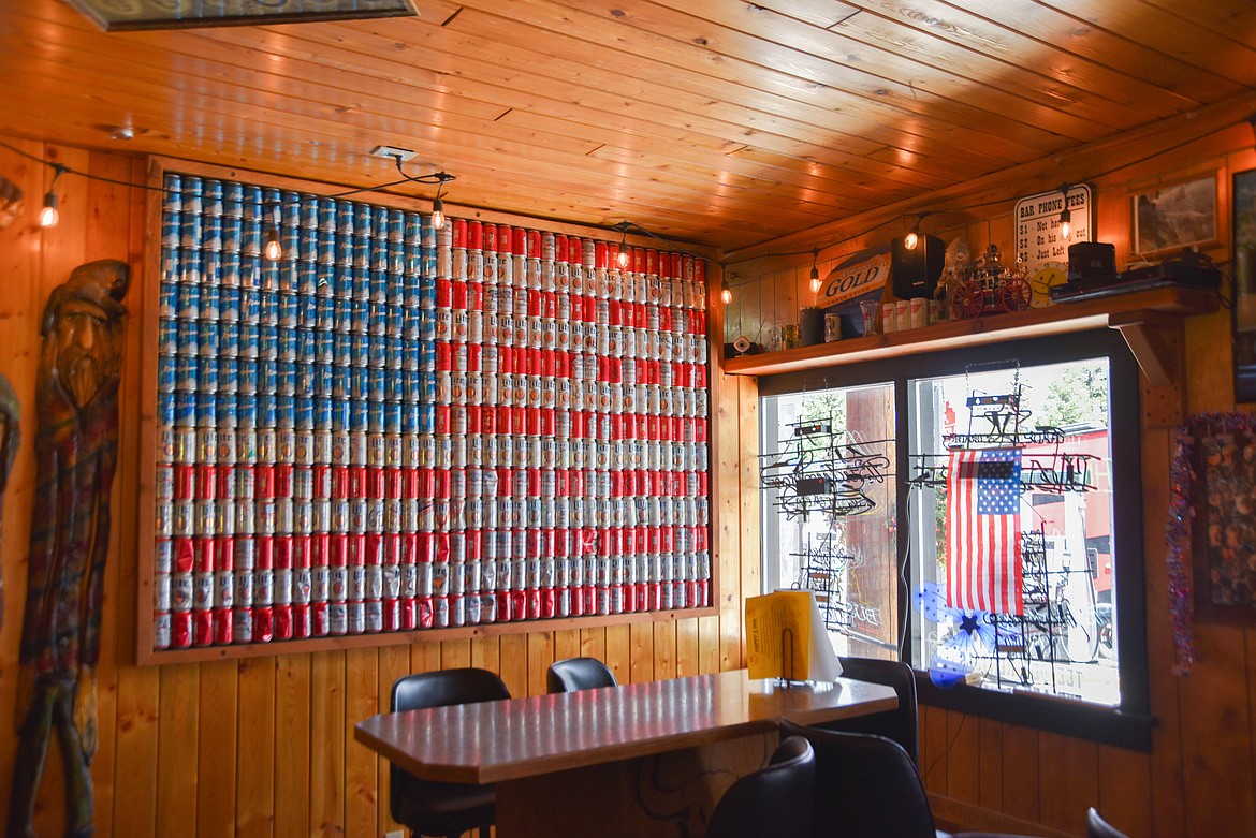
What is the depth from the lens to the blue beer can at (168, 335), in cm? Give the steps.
Edge pixels: (166, 315), (165, 356)
Physical size across the view ≈ 15.7 cm
Apparent size = √((166 − 165)² + (356 − 315)²) = 41 px
Focal length ≈ 990 px
Depth = focal length × physical size / apparent size = 990 × 15.7 / 41 = 379.1 cm
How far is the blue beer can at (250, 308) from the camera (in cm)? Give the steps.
Edge pixels: (253, 288), (251, 324)
Physical size across the view ≈ 14.4 cm
Apparent size = √((253 − 251)² + (324 − 288)²) = 36 px
Depth = focal length × physical size / apparent size = 990 × 14.4 / 36 = 396.0 cm
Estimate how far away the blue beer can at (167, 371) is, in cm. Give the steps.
Edge pixels: (166, 355), (166, 392)
Physical size across the view ≈ 14.0 cm
Apparent size = 392 − 355 = 37 px
Depth = focal length × physical size / apparent size = 990 × 14.0 / 37 = 374.6 cm
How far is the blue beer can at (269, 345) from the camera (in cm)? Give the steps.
Edge pixels: (269, 325), (269, 360)
Physical size across the view ≈ 14.3 cm
Apparent size = 360 − 325 = 35 px
Depth = focal length × physical size / apparent size = 990 × 14.3 / 35 = 404.5 cm
